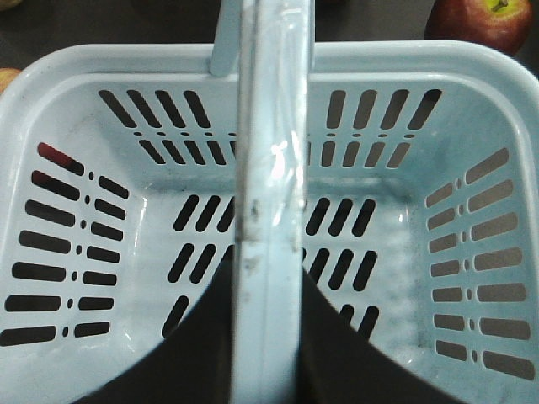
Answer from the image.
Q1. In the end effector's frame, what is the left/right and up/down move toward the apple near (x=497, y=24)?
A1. right by 18.0 cm and up by 6.8 cm

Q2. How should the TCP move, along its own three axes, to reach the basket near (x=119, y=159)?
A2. left by 9.8 cm, down by 2.2 cm and forward by 19.0 cm

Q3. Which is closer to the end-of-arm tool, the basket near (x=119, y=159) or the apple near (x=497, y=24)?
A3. basket

